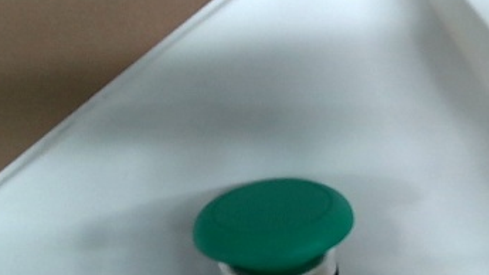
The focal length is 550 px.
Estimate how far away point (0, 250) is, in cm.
16.0
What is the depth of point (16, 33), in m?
0.212
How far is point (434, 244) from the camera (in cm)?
16.2
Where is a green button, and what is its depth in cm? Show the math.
Location: (270, 228)
Edge pixels: (194, 228), (350, 228)
Span in the image = 350 − 194 = 156 px
Actual span ≈ 3.9 cm
Depth = focal length × actual span / span in the image = 550 × 3.9 / 156 = 13.8 cm
